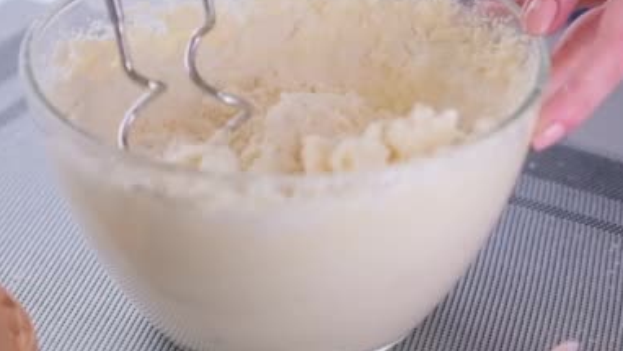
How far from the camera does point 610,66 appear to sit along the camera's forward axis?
747mm

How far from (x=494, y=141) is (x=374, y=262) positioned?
0.29ft

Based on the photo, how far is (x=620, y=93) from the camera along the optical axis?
994 millimetres

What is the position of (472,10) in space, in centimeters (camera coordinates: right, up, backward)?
(10, 10, -76)

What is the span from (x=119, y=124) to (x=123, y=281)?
0.10 metres

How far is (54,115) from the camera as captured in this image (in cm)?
64

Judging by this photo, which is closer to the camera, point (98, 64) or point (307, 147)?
point (307, 147)

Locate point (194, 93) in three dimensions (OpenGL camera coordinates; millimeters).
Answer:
(-73, 51, -767)

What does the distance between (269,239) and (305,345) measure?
3.9 inches

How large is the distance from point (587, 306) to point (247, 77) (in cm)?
26

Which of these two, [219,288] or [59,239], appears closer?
[219,288]

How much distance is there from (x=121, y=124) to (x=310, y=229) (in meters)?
0.18

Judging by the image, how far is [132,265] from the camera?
66 cm

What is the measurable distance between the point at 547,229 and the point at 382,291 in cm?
22

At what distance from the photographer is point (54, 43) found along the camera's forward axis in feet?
2.42

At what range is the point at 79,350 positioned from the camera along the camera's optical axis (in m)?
0.74

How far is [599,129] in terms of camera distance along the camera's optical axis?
95 cm

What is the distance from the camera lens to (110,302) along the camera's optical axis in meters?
0.78

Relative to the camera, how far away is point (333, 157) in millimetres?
618

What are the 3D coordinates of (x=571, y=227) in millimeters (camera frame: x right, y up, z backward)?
(178, -36, -834)
